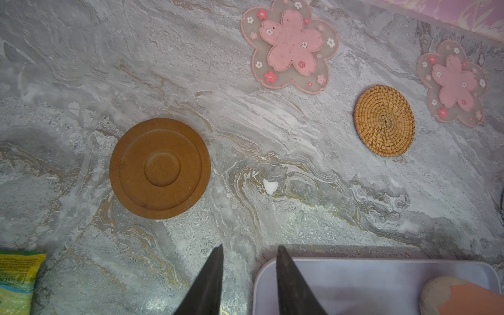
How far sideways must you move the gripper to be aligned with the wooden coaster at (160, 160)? Left: 107 millimeters.
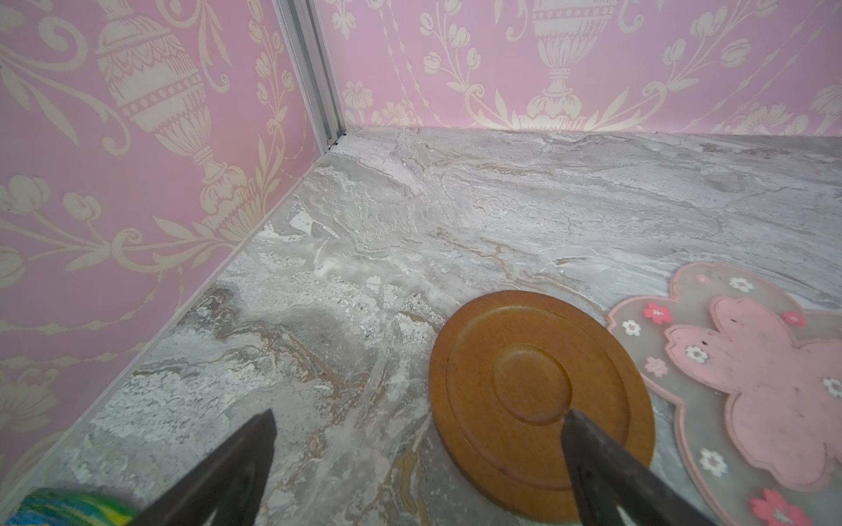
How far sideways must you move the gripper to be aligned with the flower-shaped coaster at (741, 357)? Right: 179 millimeters.
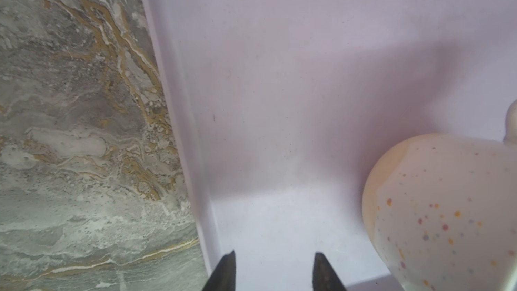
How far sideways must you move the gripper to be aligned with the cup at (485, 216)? Right: 73 millimeters.
